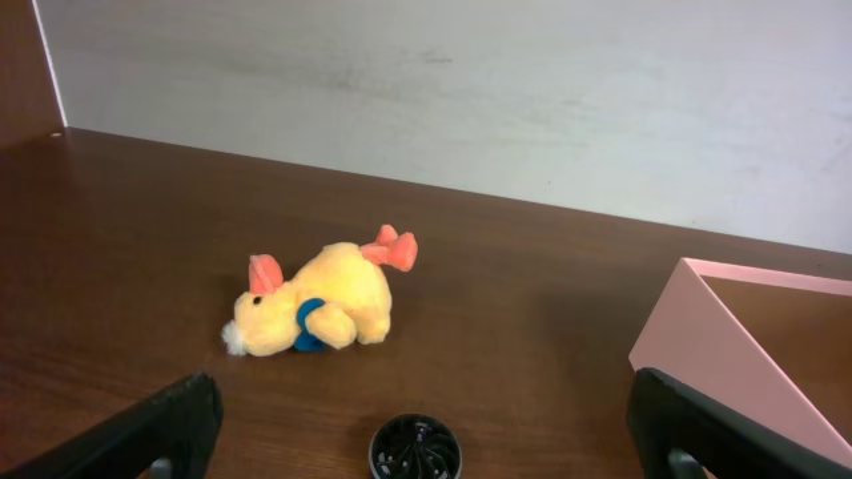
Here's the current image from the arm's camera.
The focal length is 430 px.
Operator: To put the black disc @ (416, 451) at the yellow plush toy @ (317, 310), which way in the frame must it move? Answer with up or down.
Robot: Up.
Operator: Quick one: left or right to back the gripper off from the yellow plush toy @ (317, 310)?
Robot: Right.
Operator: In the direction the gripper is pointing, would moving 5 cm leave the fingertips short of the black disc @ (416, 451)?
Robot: Yes.
